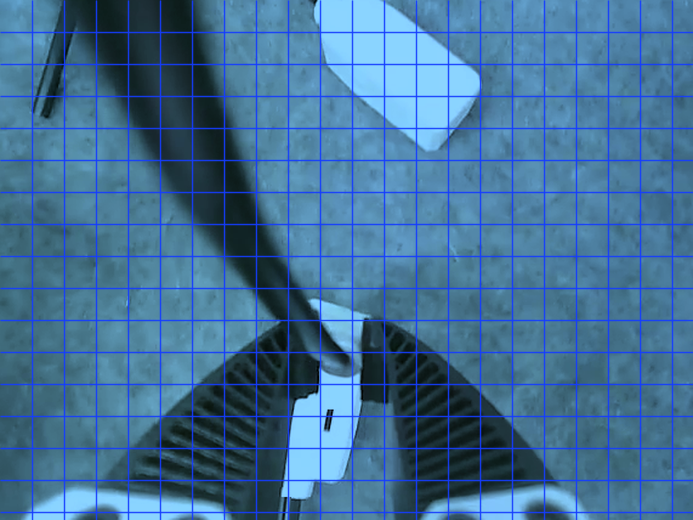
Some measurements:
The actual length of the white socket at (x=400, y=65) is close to fifty-eight millimetres.
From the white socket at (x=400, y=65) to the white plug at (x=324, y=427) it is one hundred nine millimetres.
